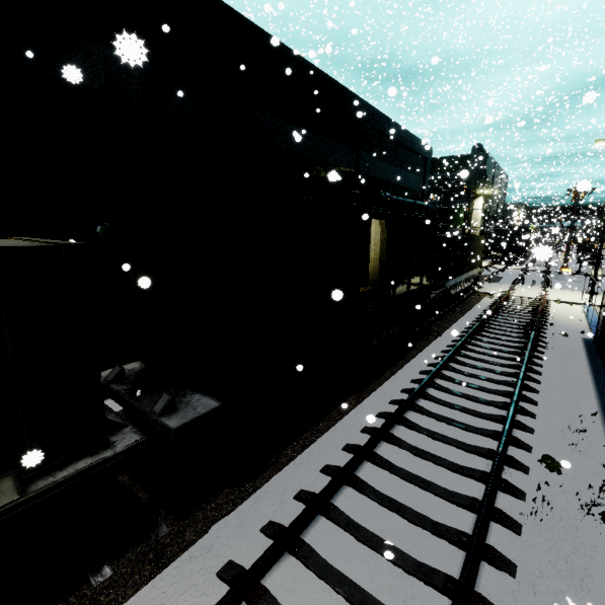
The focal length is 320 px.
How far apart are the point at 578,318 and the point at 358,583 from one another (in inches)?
768

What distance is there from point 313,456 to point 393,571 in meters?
2.47

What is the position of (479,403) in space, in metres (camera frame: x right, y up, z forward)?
(4.61, -2.62, 8.42)

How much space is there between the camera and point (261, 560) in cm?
411

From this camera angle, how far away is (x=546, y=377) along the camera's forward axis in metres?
10.0

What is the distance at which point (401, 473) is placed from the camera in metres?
5.90

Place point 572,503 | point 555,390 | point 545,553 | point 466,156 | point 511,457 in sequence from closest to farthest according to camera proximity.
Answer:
point 545,553 < point 572,503 < point 511,457 < point 555,390 < point 466,156

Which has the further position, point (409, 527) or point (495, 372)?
point (495, 372)

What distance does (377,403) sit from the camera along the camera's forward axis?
8.45 m

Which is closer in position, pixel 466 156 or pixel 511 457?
pixel 511 457

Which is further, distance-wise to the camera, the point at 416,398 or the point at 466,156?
the point at 466,156

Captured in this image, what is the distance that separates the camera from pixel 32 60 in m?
6.64

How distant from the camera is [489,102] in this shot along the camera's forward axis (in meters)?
9.55

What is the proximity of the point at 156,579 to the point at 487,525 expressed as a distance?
4.64 m

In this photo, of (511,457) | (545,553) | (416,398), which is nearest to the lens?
(545,553)

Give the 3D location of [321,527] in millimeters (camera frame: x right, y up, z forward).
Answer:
(292, -3316, 4863)

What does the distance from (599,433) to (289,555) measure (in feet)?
24.9

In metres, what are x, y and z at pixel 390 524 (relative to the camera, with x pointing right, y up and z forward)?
(1.33, -3.33, 4.94)

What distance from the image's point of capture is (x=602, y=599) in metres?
4.09

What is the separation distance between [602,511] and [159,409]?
23.6 ft

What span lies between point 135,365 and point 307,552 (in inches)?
188

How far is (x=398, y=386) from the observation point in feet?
30.6

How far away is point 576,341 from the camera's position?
13.7m
